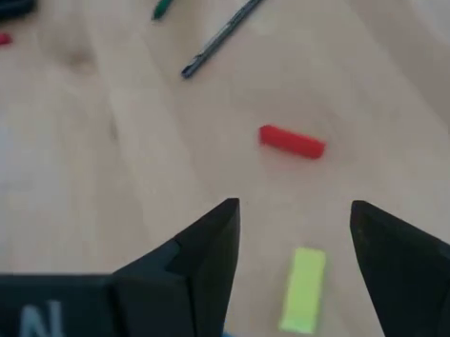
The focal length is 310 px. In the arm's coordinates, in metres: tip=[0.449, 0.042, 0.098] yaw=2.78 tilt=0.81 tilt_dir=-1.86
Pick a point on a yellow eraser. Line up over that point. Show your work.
Yellow eraser: pixel (302, 288)
Going straight down, the gripper lands at: (292, 263)
Gap right in the picture ≈ 0.006 m
Gap up in the picture ≈ -0.015 m
Picture right, in the arm's axes = (cos(yaw), sin(yaw)) = (cos(2.78), sin(2.78)) = (-0.935, 0.354)
Picture up, in the arm's axes = (-sin(yaw), cos(yaw)) = (-0.354, -0.935)
Move = gap right · picture right + gap up · picture up = 0.006 · (-0.935, 0.354) + (-0.015) · (-0.354, -0.935) = (0.000, 0.016) m
Goal = tip + move = (0.449, 0.042) + (0.000, 0.016) = (0.449, 0.058) m
Distance to move = √(0.000² + 0.016²) = 0.016 m
Lined up to begin with (within 0.02 m)? 0.016 < 0.02, so yes
